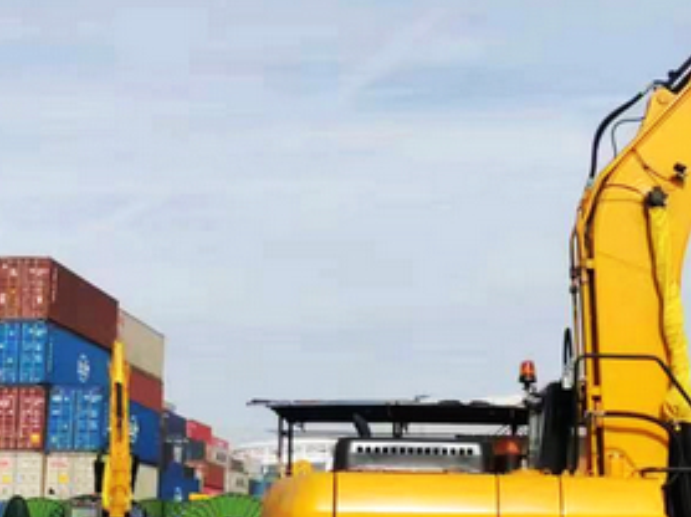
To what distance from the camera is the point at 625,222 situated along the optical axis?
9.12 meters

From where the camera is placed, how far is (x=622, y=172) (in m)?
9.25

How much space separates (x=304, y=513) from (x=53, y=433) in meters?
38.0

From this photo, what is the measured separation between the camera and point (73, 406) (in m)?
45.2

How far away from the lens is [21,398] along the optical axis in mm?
44911

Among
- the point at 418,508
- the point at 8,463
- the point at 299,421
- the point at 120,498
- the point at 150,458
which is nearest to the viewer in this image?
the point at 418,508

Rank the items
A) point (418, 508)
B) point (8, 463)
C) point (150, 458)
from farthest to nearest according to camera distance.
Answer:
1. point (150, 458)
2. point (8, 463)
3. point (418, 508)

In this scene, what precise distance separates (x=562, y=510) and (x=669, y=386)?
1.35 metres

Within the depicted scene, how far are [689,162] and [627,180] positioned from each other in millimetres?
453

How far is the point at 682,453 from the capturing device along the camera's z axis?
866 cm

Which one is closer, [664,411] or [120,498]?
[664,411]

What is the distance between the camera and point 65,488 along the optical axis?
44.6 meters

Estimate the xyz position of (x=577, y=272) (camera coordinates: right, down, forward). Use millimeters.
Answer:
(1543, 90, 9332)

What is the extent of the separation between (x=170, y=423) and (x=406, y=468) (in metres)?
62.7

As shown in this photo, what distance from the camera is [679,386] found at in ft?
28.5

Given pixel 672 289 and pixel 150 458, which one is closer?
pixel 672 289

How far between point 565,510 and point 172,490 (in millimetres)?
59444

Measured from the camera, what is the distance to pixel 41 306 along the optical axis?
45.8 meters

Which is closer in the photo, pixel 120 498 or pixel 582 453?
pixel 582 453

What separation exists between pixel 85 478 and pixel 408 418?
36.8 meters

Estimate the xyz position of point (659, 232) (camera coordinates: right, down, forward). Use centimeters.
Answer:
(202, -17, 901)

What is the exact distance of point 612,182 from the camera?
9.24m

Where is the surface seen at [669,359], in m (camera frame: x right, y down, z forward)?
(2.06, 0.64, 8.84)
